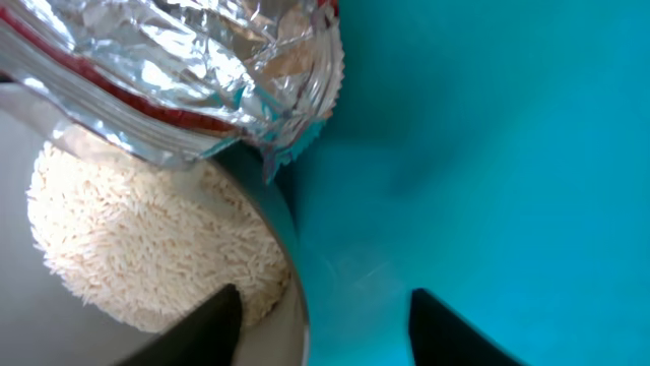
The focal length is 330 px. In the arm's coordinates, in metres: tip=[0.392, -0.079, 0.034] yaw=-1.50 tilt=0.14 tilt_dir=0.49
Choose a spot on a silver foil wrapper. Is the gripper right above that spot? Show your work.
Silver foil wrapper: at (231, 61)
Where the gripper would land: (329, 240)
Gap right in the picture ≈ -0.018 m
Gap up in the picture ≈ 0.064 m
Picture right, in the arm's axes = (cos(yaw), sin(yaw)) = (cos(-1.50), sin(-1.50)) = (0.071, -0.997)
Picture up, in the arm's axes = (-sin(yaw), cos(yaw)) = (0.997, 0.071)
Move = gap right × picture right + gap up × picture up = -0.018 × (0.071, -0.997) + 0.064 × (0.997, 0.071) = (0.063, 0.022) m
New position = tip + move = (0.392, -0.079) + (0.063, 0.022) = (0.455, -0.057) m
Distance to move = √(0.063² + 0.022²) = 0.067 m
Lined up (within 0.02 m)? 0.067 ≥ 0.02, so no
